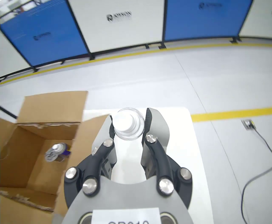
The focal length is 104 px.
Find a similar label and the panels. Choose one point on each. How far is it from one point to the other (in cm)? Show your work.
Similar label: at (126, 216), depth ≈ 5.2 cm
Panels: at (118, 23), depth ≈ 170.9 cm
Difference in the image plane ≈ 163.0 cm
Depth difference = 170.9 − 5.2 = 165.7 cm
Distance = √(difference in the image plane² + depth difference²) = √(163.0² + 165.7²) = 232.4 cm
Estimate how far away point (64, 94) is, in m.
0.390
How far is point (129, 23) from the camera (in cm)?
171.5
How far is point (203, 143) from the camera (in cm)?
90.6
